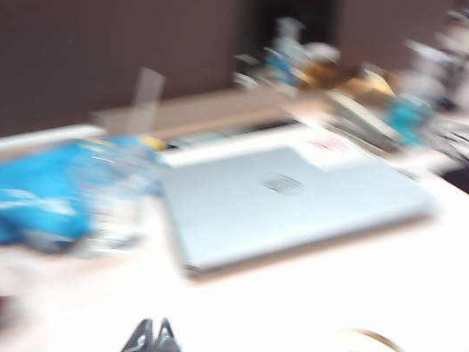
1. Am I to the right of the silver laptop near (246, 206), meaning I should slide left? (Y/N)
N
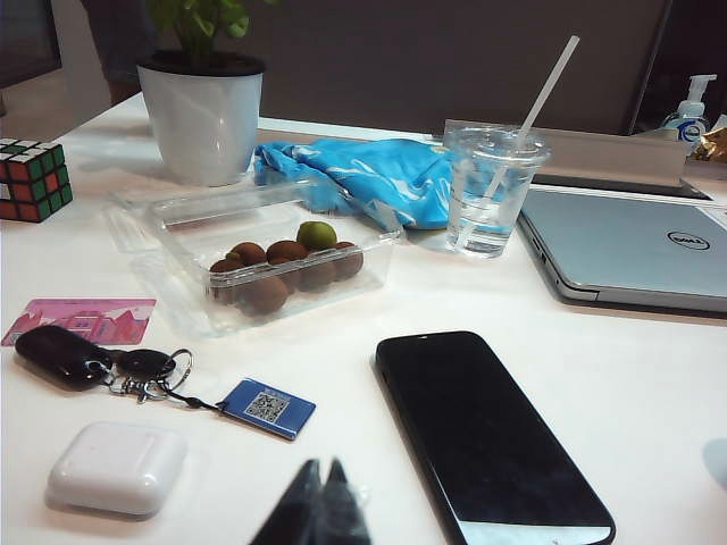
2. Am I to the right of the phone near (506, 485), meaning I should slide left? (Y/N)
N
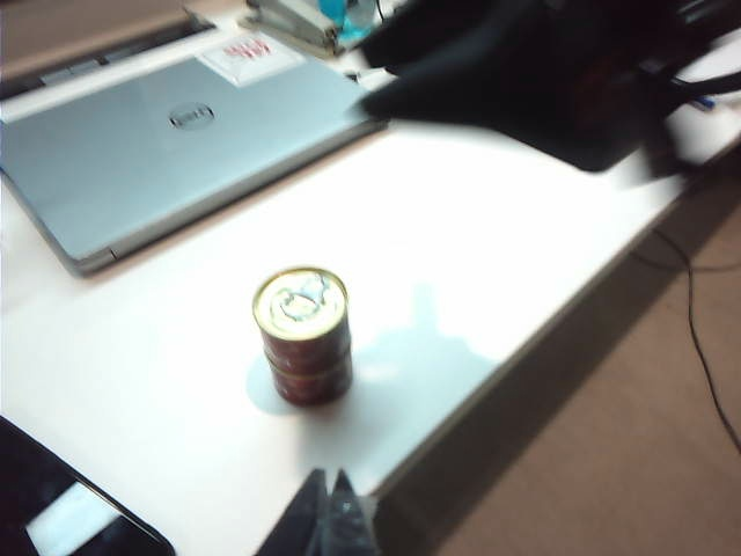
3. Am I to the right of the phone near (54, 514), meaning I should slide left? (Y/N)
Y
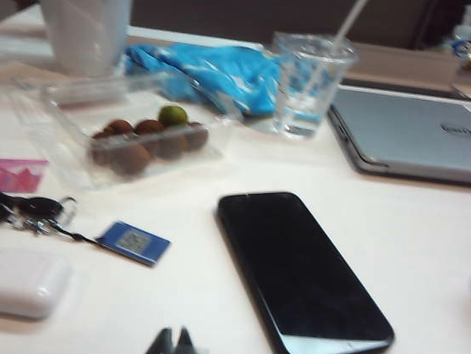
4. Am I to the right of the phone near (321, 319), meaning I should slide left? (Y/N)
N
